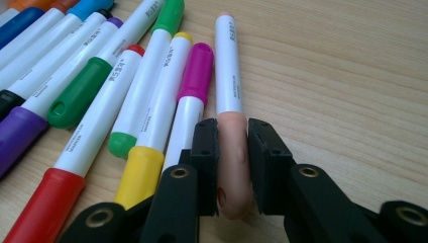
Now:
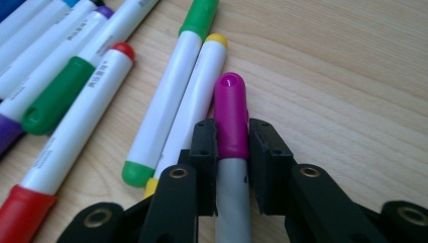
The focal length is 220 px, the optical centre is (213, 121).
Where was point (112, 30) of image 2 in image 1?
[124, 35]
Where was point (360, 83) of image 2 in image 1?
[343, 65]
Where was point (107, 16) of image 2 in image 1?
[117, 25]
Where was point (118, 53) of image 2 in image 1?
[132, 52]
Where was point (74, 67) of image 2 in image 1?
[93, 65]
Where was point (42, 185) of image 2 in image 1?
[74, 168]
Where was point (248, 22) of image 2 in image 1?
[242, 25]
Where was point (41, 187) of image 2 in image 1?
[74, 169]
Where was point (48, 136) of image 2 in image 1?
[72, 128]
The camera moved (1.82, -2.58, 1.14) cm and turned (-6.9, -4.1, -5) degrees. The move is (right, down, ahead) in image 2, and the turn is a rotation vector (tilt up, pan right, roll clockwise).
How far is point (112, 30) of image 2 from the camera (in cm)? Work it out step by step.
In image 1: (124, 35)
Lens distortion: small
Without the rotation = (124, 35) rotated by (6.9, 4.1, 5) degrees = (146, -2)
Parallax in x = 146 - 112 = 34 px
Pixels from centre = 146 - 213 = -67 px
Depth = (focal length * move right - pixels from centre * move ahead) / parallax = (220 * 1.82 - (-67) * 1.14) / 34 = (400.4 - (-76.38)) / 34 = 476.78 / 34 = 14.0 cm
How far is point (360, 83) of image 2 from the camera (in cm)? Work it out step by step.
In image 1: (343, 65)
Lens distortion: small
Without the rotation = (343, 65) rotated by (6.9, 4.1, 5) degrees = (377, 46)
Parallax in y = 46 - 83 = -37 px
Pixels from centre = 46 - 121 = -75 px
Depth = (focal length * move down - pixels from centre * move ahead) / parallax = (220 * (-2.58) - (-75) * 1.14) / (-37) = (-567.6 - (-85.5)) / (-37) = -482.1 / (-37) = 13.0 cm
